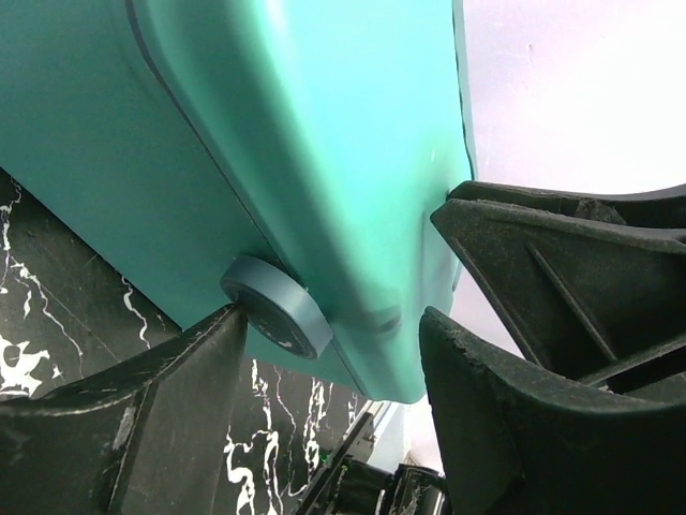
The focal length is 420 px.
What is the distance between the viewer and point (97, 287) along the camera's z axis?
210mm

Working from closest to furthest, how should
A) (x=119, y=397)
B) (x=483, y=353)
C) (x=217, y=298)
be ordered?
(x=119, y=397)
(x=483, y=353)
(x=217, y=298)

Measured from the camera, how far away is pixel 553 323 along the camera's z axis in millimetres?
154

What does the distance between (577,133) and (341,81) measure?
0.534 metres

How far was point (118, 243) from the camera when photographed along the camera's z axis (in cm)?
18.2

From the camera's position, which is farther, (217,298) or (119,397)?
(217,298)

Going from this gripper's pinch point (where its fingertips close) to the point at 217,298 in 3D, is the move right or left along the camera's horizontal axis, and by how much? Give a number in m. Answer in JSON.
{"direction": "left", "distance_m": 0.051}

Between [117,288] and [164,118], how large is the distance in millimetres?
150

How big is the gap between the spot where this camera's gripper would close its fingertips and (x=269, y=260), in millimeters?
33

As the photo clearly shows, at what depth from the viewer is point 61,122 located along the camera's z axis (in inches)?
4.80

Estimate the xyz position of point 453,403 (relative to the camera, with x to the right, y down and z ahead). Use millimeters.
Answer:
(29, 35, 103)

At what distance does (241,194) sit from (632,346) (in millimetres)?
139

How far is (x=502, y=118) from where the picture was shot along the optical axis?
0.551 metres

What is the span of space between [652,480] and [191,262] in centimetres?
15.0

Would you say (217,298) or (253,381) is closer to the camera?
(217,298)

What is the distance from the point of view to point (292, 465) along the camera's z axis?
409 mm

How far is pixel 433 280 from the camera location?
189 millimetres

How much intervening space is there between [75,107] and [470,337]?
122 millimetres

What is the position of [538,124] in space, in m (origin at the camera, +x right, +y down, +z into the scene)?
(0.262, -0.174, 0.536)

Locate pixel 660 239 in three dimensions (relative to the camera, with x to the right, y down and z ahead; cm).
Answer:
(10.1, -0.6, 12.9)

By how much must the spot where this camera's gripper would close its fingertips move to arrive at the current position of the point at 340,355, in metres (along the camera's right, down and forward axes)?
(0.004, 0.020, 0.021)

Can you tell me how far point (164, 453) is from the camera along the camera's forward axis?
0.081 meters

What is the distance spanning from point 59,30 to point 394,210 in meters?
0.098

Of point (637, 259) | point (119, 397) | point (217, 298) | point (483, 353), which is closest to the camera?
point (119, 397)

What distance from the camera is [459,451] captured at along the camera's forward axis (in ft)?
0.325

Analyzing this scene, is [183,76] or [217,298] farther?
[217,298]

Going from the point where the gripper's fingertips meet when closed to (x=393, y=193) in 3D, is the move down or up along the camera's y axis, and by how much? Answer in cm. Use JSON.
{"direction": "up", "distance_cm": 4.0}
